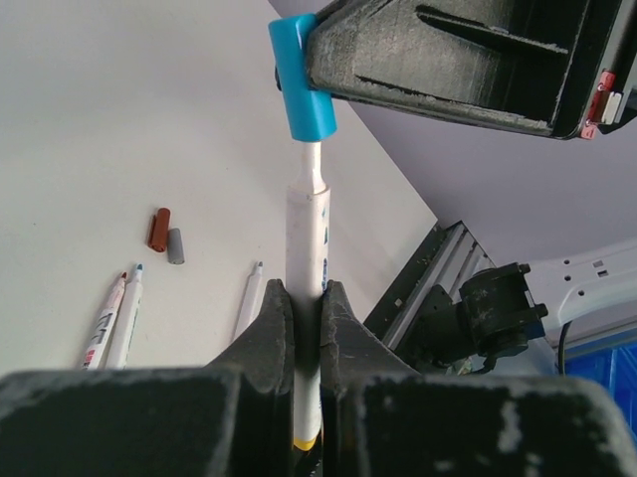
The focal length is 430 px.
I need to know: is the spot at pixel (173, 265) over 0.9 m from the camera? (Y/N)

N

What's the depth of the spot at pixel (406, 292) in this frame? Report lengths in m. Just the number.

0.576

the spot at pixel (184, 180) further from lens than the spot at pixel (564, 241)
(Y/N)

N

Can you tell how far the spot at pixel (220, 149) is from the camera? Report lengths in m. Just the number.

0.472

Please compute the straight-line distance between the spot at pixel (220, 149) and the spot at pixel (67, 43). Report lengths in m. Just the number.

0.174

